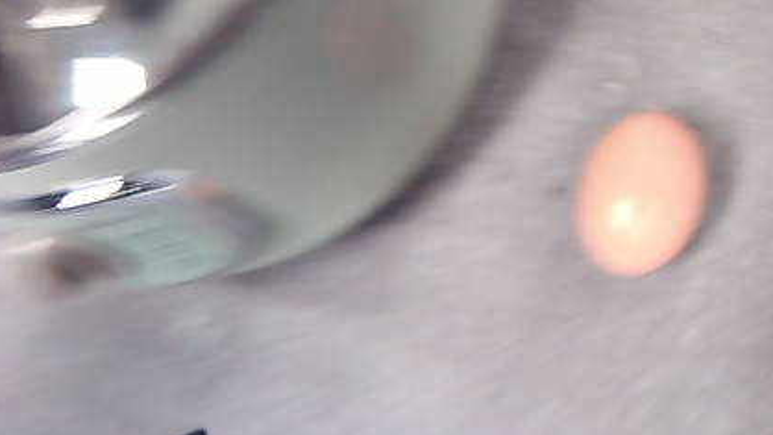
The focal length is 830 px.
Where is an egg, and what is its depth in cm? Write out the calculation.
Position in the image: (644, 182)
Edge pixels: (641, 113), (641, 273)
Size in the image = 273 - 113 = 160 px
True size ≈ 5.8 cm
Depth = focal length * true size / size in the image = 830 * 5.8 / 160 = 30.1 cm
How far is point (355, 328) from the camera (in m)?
0.345
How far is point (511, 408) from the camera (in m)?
0.319
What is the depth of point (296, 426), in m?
0.343
